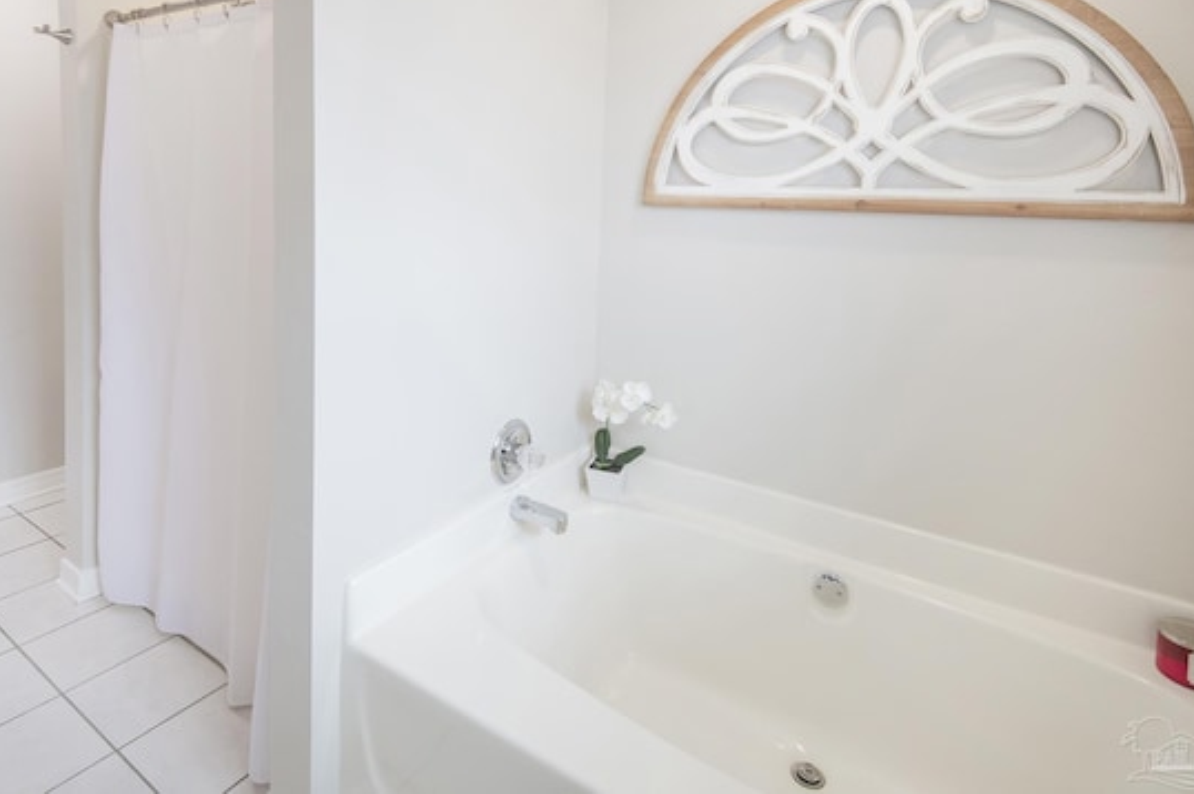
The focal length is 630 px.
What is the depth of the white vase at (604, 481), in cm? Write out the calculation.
Opposite edges: (585, 483), (624, 483)
Physical span ≈ 11.5 cm
Span in pixels = 624 − 585 = 39 px
Distance = focal length × physical span ÷ span in pixels = 630 × 11.5 ÷ 39 = 185.8 cm
